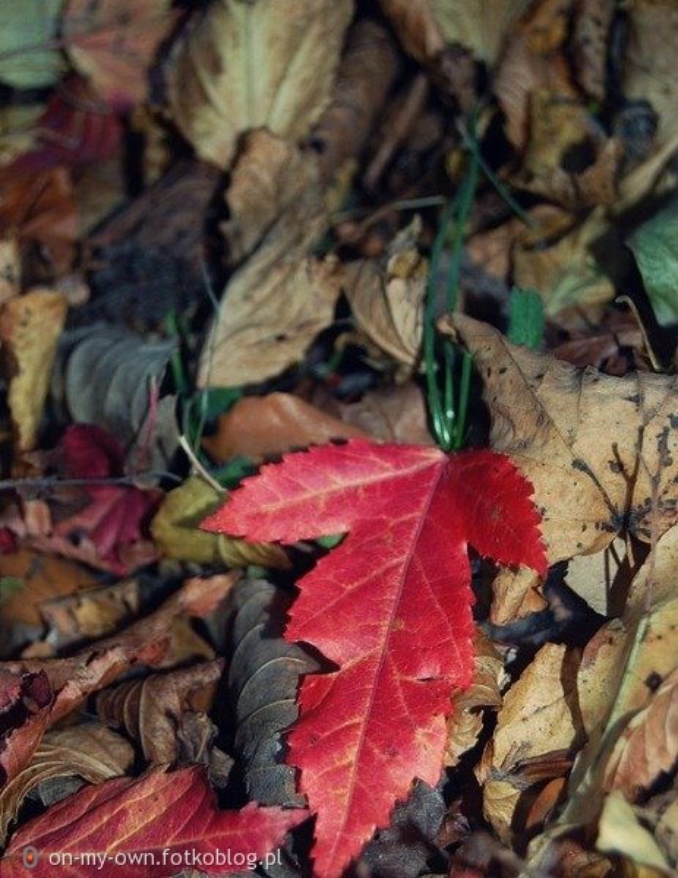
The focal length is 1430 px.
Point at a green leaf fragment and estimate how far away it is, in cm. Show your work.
Position in the image: (526, 318)
Edge pixels: (523, 290), (530, 349)
Size in pixels = √((530 − 523)² + (349 − 290)²) = 59 px
Physical size ≈ 1.0 cm
Distance from the camera = focal length × physical size ÷ size in pixels = 1430 × 1.0 ÷ 59 = 24.2 cm
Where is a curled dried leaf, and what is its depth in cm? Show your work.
Position in the image: (198, 540)
Edge pixels: (160, 507), (286, 567)
Size in pixels = √((286 − 160)² + (567 − 507)²) = 140 px
Physical size ≈ 2.4 cm
Distance from the camera = focal length × physical size ÷ size in pixels = 1430 × 2.4 ÷ 140 = 24.5 cm
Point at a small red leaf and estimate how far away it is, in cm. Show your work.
Position in the image: (382, 612)
Edge pixels: (339, 872), (406, 445)
Size in pixels = √((406 − 339)² + (872 − 445)²) = 432 px
Physical size ≈ 6.3 cm
Distance from the camera = focal length × physical size ÷ size in pixels = 1430 × 6.3 ÷ 432 = 20.9 cm
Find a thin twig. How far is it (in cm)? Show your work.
Position in the image: (199, 466)
Edge pixels: (179, 436), (220, 492)
Size in pixels = √((220 − 179)² + (492 − 436)²) = 69 px
Physical size ≈ 1.1 cm
Distance from the camera = focal length × physical size ÷ size in pixels = 1430 × 1.1 ÷ 69 = 22.8 cm
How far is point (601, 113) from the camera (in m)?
0.284
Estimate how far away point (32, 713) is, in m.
0.219
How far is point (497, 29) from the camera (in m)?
0.295
